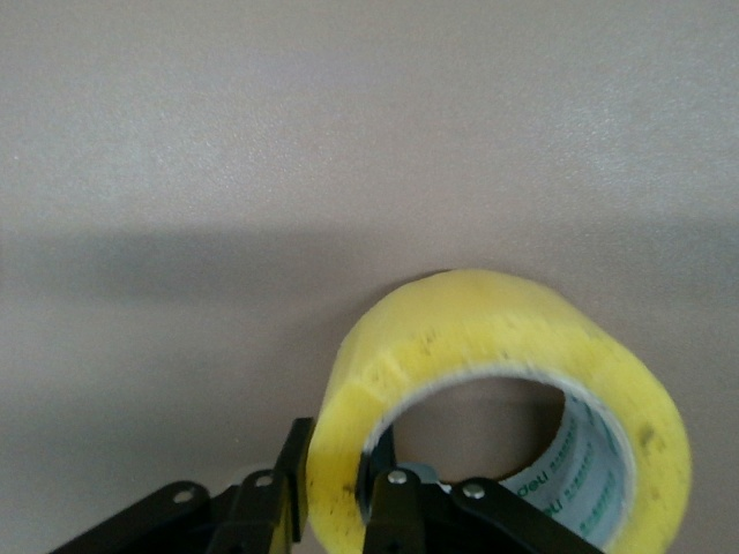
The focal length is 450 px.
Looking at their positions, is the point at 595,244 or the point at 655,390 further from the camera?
the point at 595,244

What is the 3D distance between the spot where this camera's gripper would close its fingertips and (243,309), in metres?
0.07

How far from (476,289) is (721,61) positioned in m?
0.11

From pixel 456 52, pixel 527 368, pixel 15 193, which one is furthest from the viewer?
pixel 15 193

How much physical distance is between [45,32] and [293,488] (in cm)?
18.8

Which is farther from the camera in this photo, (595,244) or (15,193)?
(15,193)

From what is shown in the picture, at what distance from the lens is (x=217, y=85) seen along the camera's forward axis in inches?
6.44

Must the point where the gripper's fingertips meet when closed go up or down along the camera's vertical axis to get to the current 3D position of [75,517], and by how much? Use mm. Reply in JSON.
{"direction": "down", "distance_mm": 52}

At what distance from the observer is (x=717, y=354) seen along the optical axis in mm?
162

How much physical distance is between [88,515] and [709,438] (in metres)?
0.27

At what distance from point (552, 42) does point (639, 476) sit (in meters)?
0.14

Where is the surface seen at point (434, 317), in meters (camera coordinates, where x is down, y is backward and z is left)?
(0.011, -0.128, -0.018)

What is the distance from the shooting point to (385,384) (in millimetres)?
124

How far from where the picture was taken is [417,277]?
17.0 cm

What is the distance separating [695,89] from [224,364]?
0.20 m

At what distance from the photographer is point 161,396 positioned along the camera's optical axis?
0.19m

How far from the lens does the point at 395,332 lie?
0.428ft

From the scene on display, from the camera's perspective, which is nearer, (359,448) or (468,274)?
(359,448)

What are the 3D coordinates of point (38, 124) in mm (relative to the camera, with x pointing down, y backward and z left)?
(-61, -175, 132)

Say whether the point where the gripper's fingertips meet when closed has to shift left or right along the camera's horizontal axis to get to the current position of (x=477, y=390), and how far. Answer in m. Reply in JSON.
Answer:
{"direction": "right", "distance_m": 0.052}

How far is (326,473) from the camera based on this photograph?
0.426 ft

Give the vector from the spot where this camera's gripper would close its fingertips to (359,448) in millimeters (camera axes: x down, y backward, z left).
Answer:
(-11, 36, -7)

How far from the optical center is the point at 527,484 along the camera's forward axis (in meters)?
0.17

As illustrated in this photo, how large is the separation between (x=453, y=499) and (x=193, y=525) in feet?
0.20

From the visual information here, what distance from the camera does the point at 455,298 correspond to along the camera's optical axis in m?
0.14

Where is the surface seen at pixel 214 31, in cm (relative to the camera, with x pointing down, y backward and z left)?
(-8.9, -16.0, 5.7)

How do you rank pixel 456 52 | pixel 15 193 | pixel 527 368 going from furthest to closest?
pixel 15 193, pixel 456 52, pixel 527 368
